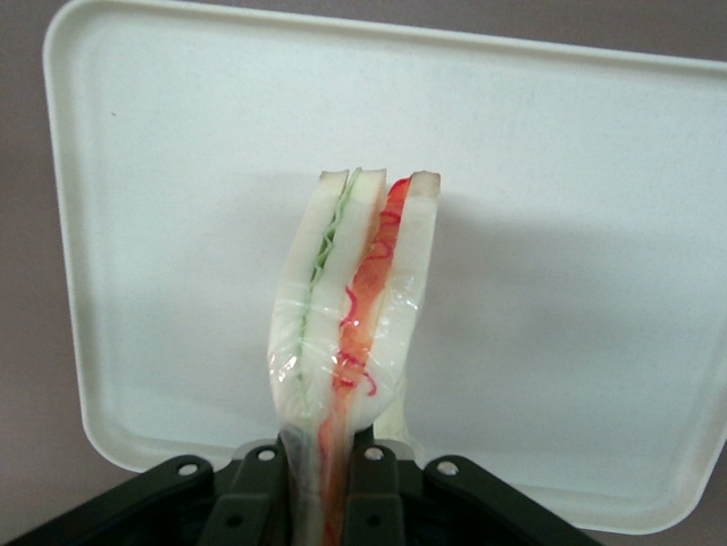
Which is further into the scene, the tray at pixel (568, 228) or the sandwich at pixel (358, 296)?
tray

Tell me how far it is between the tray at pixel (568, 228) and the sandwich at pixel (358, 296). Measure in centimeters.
14.8

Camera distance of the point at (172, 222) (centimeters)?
24.0

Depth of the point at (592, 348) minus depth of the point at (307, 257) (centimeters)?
10.9

